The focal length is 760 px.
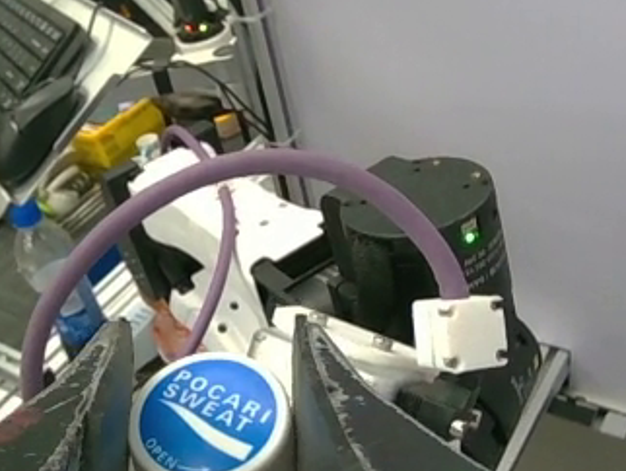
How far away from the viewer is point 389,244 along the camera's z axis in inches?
10.45

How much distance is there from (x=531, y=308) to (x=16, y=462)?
753 mm

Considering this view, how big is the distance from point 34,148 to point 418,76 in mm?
339

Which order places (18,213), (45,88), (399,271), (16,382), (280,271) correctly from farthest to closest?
(16,382)
(18,213)
(45,88)
(280,271)
(399,271)

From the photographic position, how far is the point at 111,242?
22.3 cm

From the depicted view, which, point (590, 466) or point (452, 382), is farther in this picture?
point (590, 466)

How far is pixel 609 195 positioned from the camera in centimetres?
65.7

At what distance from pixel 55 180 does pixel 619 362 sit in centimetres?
220.1

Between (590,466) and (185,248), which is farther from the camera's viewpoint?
(590,466)

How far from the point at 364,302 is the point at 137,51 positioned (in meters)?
0.389

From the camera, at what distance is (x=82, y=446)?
0.084m

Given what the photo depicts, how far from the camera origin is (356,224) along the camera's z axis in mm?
275

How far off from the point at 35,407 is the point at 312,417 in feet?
0.116

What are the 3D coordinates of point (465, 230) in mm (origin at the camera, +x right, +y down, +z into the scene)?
(51, -2, 264)

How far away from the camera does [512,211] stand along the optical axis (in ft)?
2.374

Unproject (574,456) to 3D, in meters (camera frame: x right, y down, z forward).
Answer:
(0.233, 0.198, 0.705)

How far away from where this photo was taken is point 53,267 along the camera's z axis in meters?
0.797

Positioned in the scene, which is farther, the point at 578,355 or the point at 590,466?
the point at 578,355

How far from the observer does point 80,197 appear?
2.601 m

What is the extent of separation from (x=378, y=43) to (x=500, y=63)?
0.114 m

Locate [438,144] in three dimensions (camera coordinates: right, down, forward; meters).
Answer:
(0.115, -0.084, 0.724)

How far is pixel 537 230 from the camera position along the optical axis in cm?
72.1

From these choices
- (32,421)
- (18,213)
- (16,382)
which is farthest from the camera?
(16,382)
